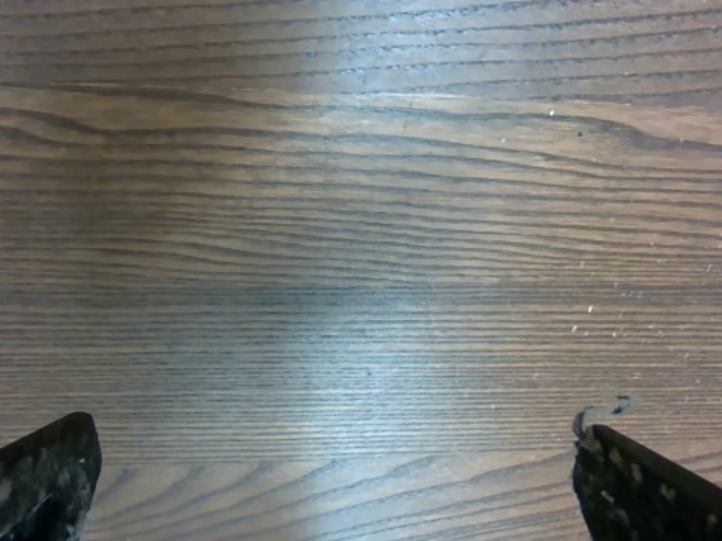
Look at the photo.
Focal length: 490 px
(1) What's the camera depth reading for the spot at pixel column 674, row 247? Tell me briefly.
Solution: Roughly 0.207 m from the viewpoint.
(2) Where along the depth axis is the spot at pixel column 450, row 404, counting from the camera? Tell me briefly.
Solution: Around 0.226 m.
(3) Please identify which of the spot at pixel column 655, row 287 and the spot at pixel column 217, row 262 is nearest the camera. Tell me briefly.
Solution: Looks like the spot at pixel column 217, row 262.
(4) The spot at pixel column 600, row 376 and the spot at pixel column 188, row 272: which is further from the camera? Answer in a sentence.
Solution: I'd go with the spot at pixel column 600, row 376.
